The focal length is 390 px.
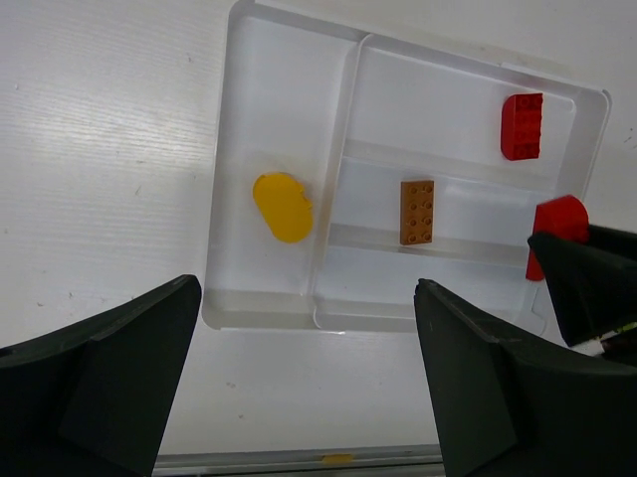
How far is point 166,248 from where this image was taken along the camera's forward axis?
353 millimetres

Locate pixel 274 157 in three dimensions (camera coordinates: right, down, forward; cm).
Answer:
(-4.0, -7.6, 35.3)

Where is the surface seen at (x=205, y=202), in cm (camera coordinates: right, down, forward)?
(-10.1, -3.6, 35.0)

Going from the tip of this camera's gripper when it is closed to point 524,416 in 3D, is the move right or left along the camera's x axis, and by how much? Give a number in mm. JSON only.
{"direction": "right", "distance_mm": 43}

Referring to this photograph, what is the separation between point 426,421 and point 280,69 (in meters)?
0.425

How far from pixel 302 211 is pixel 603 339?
23.4cm

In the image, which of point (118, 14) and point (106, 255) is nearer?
point (118, 14)

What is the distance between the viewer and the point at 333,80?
0.348 meters

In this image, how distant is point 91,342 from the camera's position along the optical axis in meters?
0.083

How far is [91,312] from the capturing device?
13.81 inches

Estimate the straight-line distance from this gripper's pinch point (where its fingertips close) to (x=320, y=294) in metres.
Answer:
0.248

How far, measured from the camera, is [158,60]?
31.5 cm

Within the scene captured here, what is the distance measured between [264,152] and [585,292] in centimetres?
26.6

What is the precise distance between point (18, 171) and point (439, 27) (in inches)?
15.15

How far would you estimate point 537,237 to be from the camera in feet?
0.893

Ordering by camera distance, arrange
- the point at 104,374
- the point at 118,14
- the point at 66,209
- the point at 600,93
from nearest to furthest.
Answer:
the point at 104,374
the point at 118,14
the point at 66,209
the point at 600,93

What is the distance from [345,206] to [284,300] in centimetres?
11.1

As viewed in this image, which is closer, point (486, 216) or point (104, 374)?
point (104, 374)

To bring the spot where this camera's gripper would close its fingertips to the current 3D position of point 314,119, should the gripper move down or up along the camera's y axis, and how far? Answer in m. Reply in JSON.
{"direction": "up", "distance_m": 0.127}

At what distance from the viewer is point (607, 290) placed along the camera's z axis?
22.9 cm

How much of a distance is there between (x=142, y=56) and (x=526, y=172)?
0.385 meters

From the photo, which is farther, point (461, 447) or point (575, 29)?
point (575, 29)

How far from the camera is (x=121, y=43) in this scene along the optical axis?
0.306 metres

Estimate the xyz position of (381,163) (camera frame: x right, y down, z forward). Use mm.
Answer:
(61, -76, 376)

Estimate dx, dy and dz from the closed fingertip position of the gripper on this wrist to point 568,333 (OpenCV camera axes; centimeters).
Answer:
(16.8, 4.3, 10.1)

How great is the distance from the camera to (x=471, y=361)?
93mm

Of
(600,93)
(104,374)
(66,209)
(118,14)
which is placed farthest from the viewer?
(600,93)
